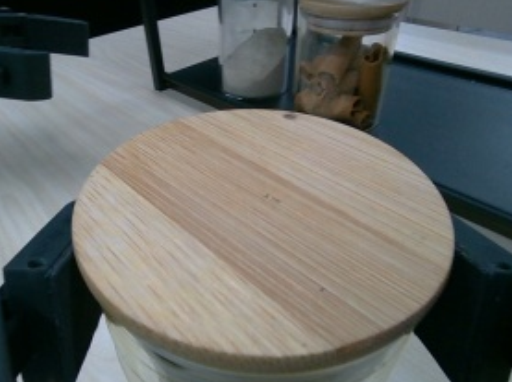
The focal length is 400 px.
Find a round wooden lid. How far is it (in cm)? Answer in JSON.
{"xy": [263, 224], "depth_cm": 7.2}
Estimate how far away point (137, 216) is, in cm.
7.5
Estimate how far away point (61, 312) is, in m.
0.07
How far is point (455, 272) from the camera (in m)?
0.07
